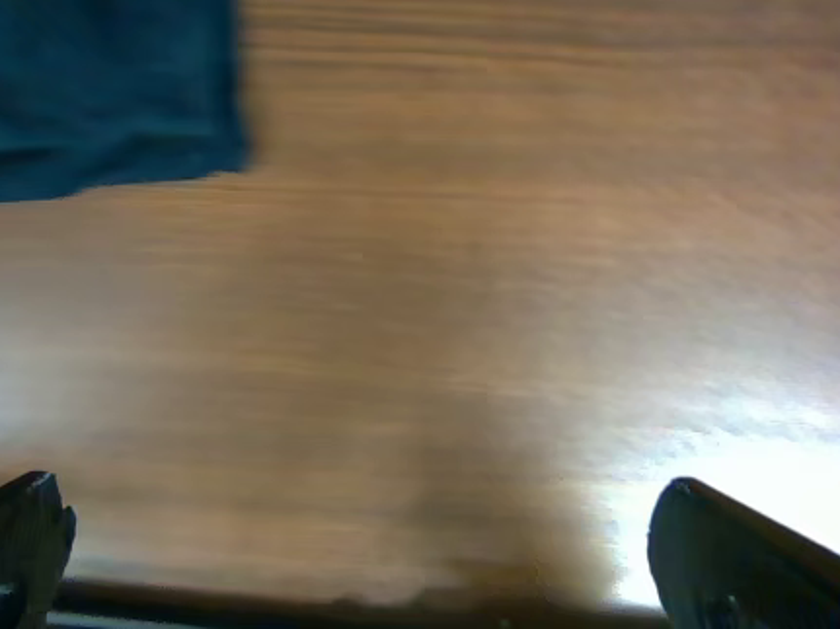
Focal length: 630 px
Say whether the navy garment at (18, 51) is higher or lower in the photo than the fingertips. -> higher
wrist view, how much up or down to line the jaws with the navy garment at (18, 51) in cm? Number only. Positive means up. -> +4.0
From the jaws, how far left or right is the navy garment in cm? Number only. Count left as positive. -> +18.9
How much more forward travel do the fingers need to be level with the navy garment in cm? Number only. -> 29.4
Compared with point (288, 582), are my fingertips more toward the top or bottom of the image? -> top
